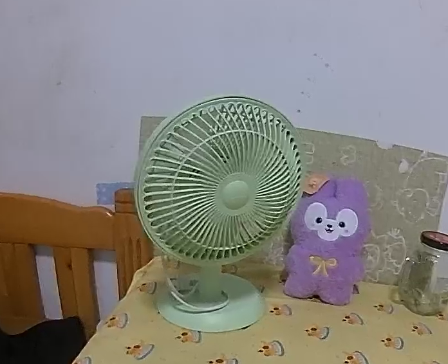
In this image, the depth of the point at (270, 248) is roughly 75.8 centimeters.
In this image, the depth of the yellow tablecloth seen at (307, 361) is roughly 47.0 centimeters.
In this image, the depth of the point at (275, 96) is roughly 71.1 centimeters.
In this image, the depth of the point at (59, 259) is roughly 81.9 centimeters.
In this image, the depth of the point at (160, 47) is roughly 73.2 centimeters.
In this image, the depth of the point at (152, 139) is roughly 44.1 centimeters.
